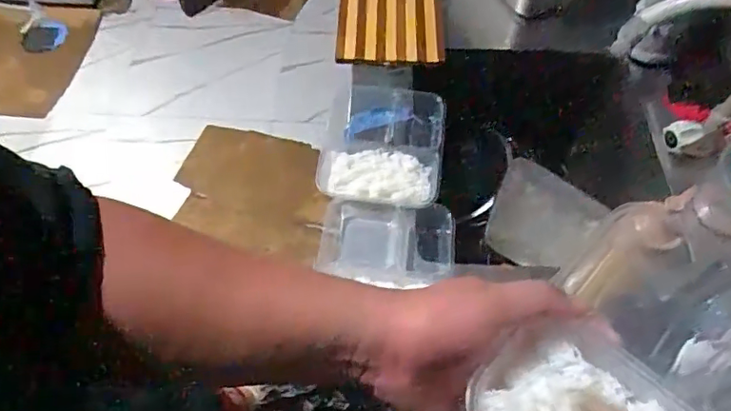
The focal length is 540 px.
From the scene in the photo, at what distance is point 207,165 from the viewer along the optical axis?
71.50 inches

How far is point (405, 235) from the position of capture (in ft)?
2.621

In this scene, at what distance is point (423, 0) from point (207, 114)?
44.49 inches

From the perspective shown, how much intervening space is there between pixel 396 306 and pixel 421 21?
96.8 centimetres

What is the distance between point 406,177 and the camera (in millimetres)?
799

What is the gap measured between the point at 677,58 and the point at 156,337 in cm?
87.6

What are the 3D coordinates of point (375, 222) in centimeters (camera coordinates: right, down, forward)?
(1.5, 2.5, 80.1)

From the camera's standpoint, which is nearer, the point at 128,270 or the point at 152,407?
the point at 128,270

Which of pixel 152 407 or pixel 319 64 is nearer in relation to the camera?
pixel 152 407

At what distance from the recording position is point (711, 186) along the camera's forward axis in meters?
0.755

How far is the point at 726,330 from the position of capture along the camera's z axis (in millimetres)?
620

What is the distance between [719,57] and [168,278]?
0.874 m

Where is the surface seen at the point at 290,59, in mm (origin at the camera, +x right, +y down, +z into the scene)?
(-263, -514, 1884)

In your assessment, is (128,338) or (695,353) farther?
(695,353)

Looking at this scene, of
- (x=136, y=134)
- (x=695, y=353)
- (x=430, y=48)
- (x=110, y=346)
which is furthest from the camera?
(x=136, y=134)

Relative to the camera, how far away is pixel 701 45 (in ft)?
2.757

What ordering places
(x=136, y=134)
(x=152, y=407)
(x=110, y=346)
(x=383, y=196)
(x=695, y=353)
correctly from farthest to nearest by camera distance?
(x=136, y=134) → (x=152, y=407) → (x=383, y=196) → (x=695, y=353) → (x=110, y=346)

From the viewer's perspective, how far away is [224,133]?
180.8 cm

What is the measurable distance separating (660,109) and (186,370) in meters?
0.849

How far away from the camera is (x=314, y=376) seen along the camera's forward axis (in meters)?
0.371

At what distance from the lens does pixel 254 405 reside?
2.995 ft

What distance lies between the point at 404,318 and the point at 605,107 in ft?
2.435

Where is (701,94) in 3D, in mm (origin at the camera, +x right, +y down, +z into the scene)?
(535, -177, 854)
